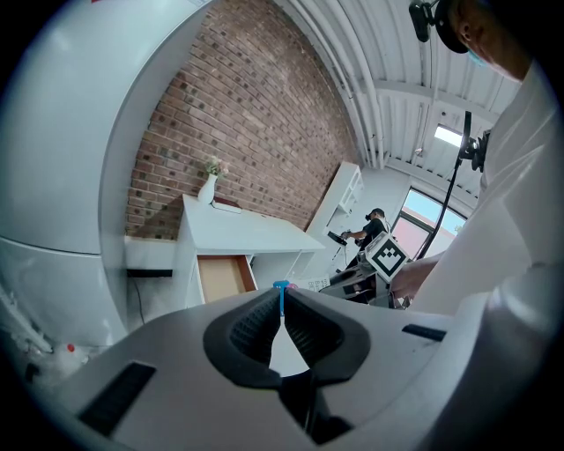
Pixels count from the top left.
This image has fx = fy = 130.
(1) Length of the straight line joining the spot at (235, 240) and the spot at (247, 258), in cm? Roughly is fine.
Solution: 17
(2) Does the camera see the spot at (285, 156) at a greater distance than the spot at (235, 240)?
Solution: Yep
(3) Estimate how far from the lens the spot at (202, 131) is. Give it in cm. Roughly is fine.
Solution: 73
(4) farther from camera: the spot at (399, 263) than the spot at (247, 258)?
Solution: Nope
(5) Next, the distance between the spot at (202, 131) and the spot at (318, 251). Give it in cm. Roughly is fine.
Solution: 149
(6) What is the distance between the camera and the spot at (382, 159), in cm? Roughly is fine.
Solution: 248
